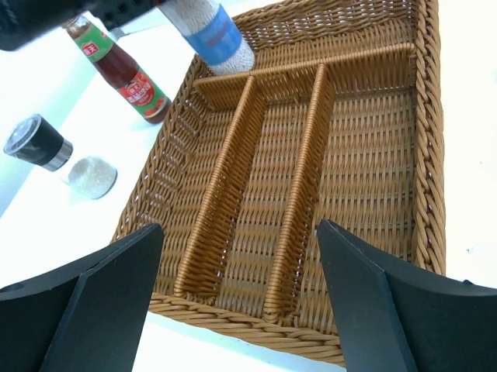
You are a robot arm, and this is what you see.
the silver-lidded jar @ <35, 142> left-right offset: left 26.0 centimetres
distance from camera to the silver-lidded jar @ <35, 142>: 37.5 centimetres
